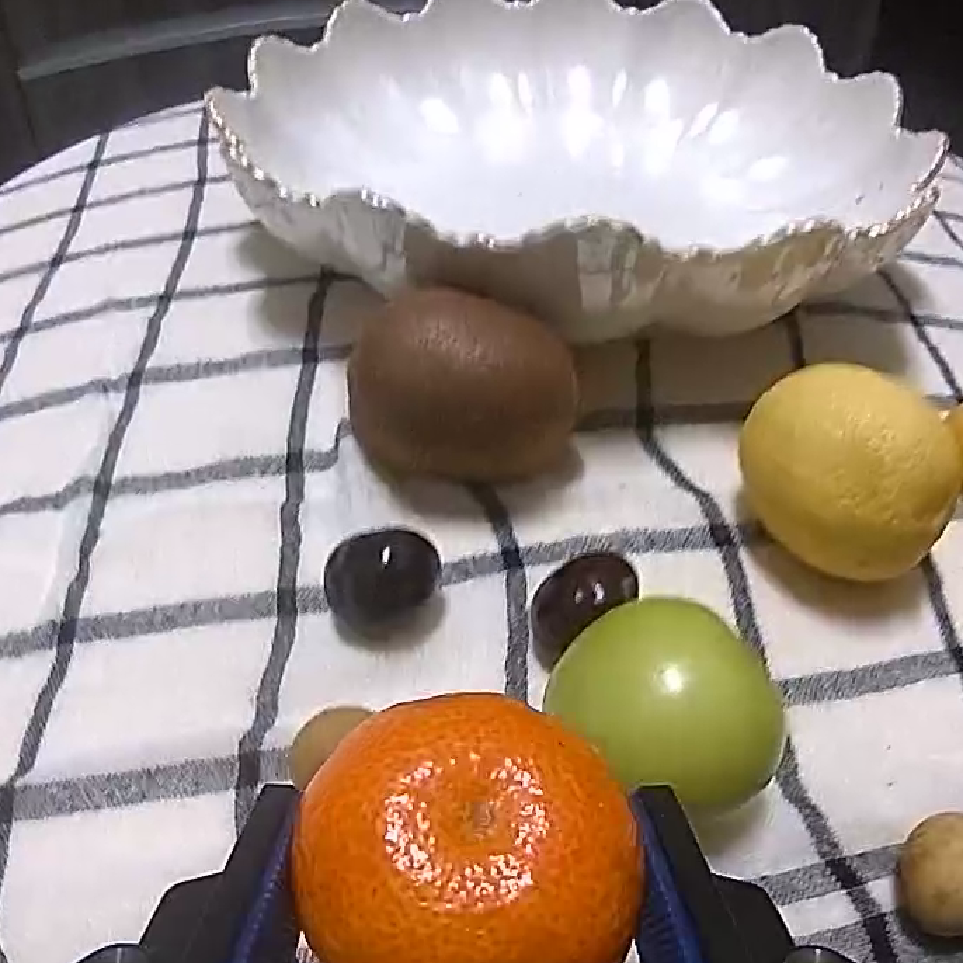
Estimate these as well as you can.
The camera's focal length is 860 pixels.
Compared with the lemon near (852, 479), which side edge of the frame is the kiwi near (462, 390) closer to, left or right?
Left
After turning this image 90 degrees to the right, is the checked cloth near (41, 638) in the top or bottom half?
Top
